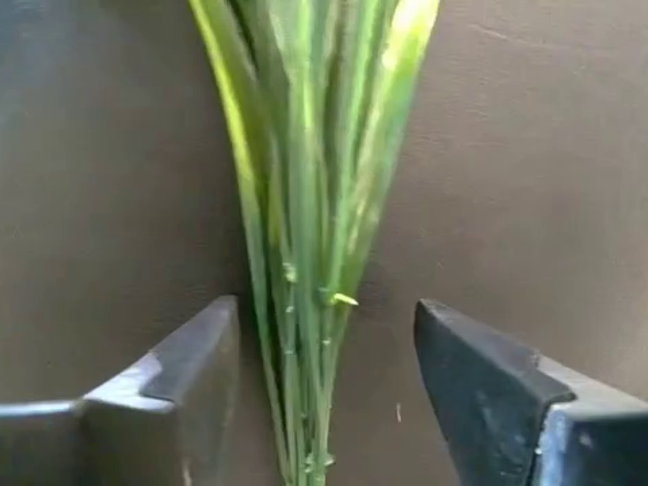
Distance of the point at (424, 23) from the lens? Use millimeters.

104 millimeters.

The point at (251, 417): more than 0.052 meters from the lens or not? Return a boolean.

true

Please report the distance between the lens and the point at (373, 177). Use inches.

4.1 inches.

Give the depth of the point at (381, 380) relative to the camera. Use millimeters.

The point at (381, 380) sits about 124 millimeters away.

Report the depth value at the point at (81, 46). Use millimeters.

Maybe 97 millimeters.

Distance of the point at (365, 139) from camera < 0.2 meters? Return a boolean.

true

